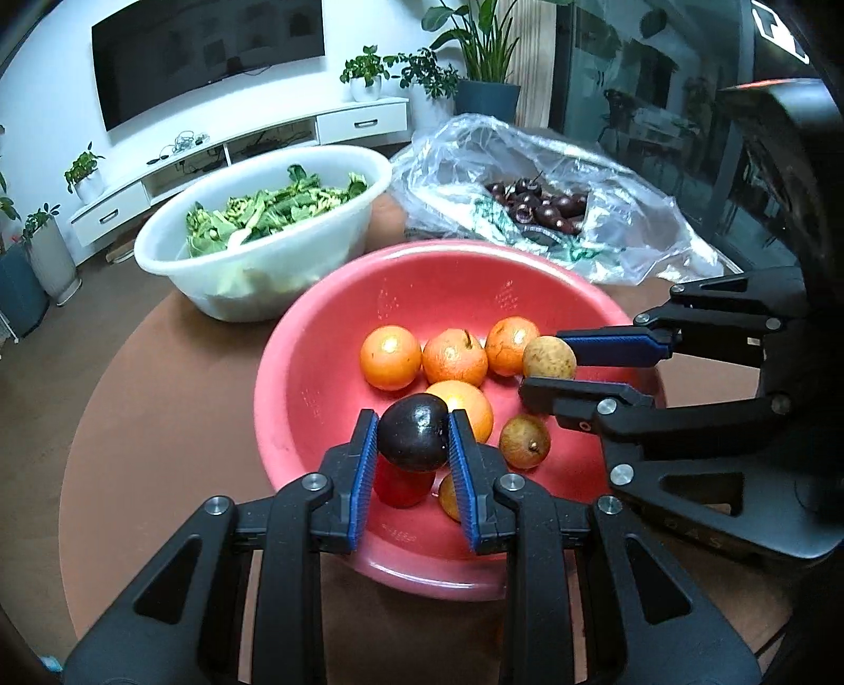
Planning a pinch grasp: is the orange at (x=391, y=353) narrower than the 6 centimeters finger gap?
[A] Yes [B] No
A
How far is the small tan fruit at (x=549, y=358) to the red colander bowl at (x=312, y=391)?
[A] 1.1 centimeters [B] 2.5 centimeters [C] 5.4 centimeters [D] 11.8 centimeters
D
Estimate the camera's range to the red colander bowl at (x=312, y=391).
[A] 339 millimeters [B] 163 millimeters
B
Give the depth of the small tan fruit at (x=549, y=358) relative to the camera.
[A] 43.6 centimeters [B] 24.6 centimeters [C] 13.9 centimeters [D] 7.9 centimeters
C
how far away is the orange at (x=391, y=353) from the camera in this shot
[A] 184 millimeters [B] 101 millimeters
A
